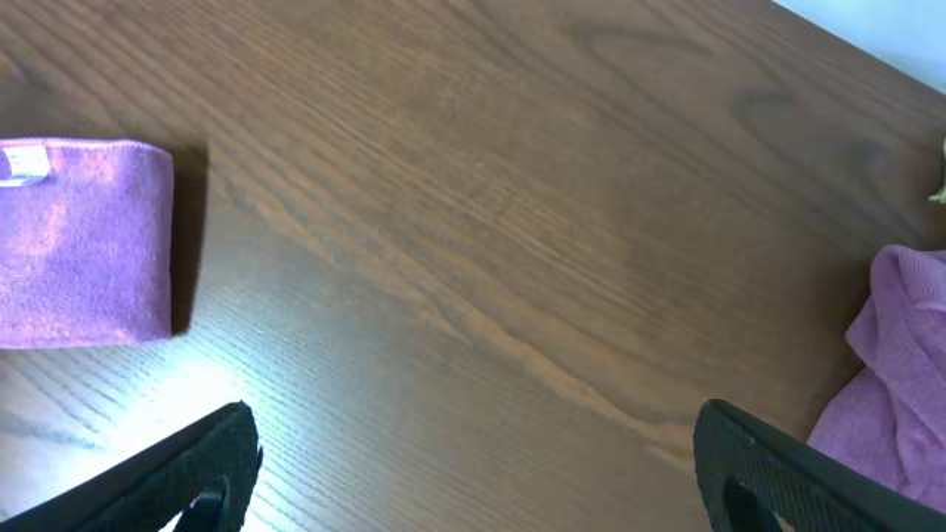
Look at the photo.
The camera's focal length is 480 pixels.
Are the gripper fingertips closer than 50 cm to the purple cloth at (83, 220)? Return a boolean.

true

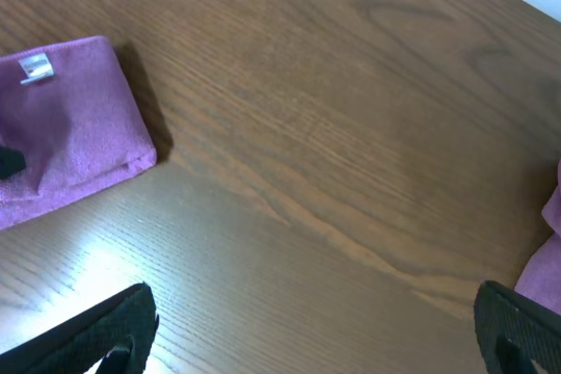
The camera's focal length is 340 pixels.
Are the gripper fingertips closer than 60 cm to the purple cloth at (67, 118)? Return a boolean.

true

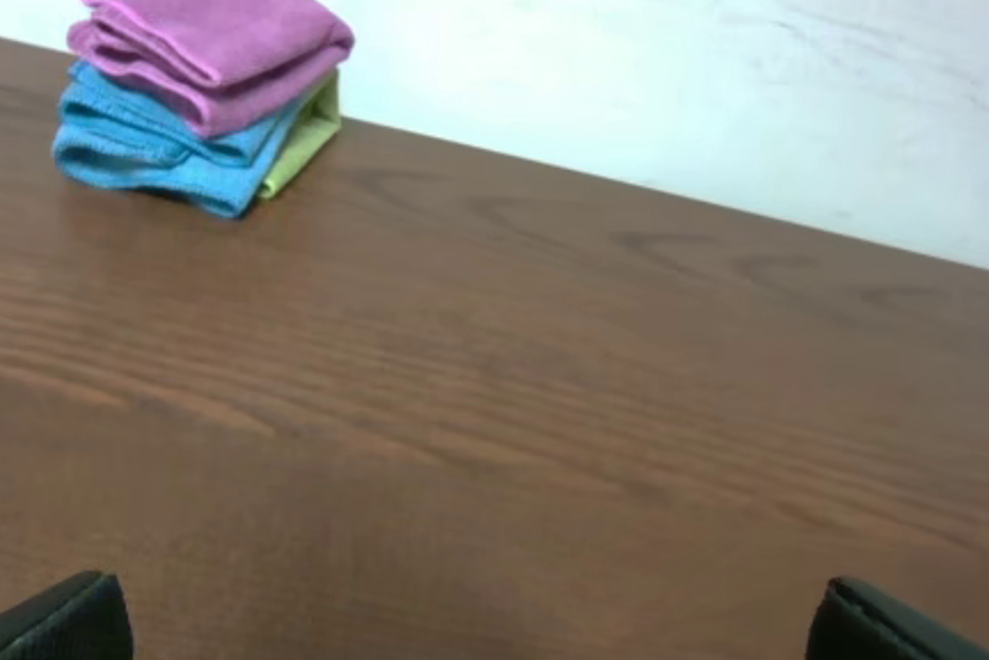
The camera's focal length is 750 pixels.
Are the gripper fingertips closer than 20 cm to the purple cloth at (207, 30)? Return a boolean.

false

